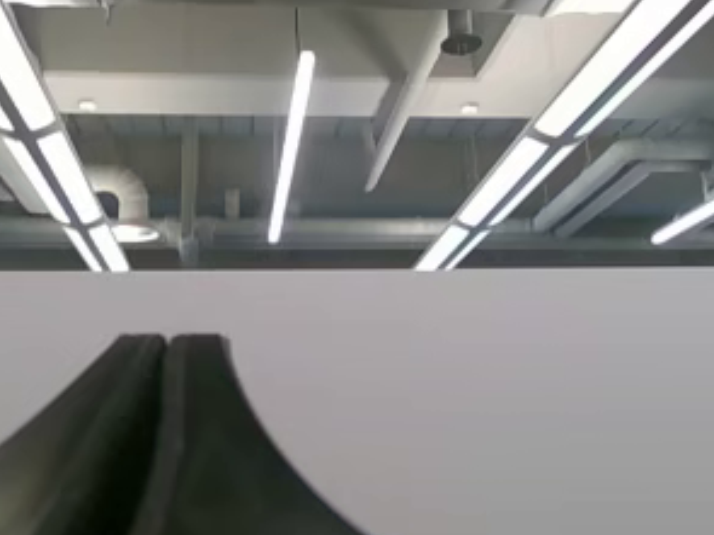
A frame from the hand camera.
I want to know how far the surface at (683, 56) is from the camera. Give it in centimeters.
approximately 421 cm
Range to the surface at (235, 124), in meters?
approximately 4.62 m
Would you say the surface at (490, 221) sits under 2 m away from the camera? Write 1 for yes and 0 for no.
0
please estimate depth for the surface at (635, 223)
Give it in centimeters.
approximately 517 cm
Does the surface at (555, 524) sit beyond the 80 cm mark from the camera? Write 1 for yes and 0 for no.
0
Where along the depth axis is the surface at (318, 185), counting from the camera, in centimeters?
approximately 475 cm
